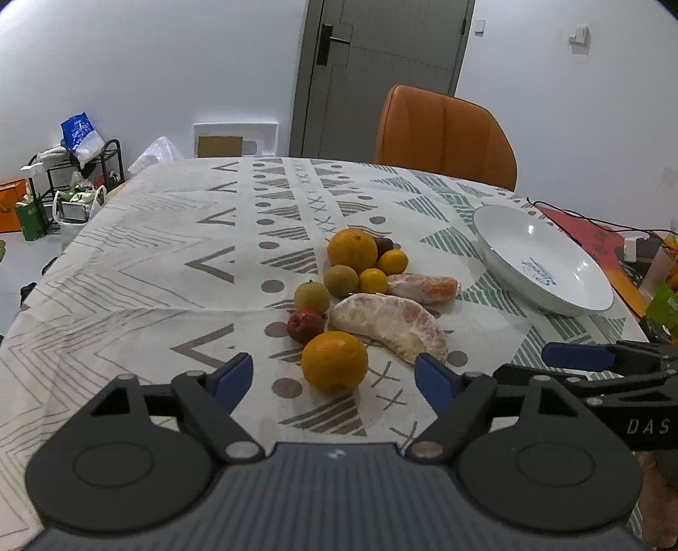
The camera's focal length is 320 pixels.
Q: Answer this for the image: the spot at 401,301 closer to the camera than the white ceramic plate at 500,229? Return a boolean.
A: true
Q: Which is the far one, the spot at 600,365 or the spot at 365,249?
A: the spot at 365,249
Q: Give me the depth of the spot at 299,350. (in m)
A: about 0.207 m
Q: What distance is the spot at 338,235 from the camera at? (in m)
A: about 0.269 m
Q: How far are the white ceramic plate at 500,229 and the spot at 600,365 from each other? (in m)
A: about 0.256 m
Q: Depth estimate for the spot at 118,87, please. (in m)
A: about 1.152 m
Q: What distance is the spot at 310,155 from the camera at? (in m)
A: about 1.664 m
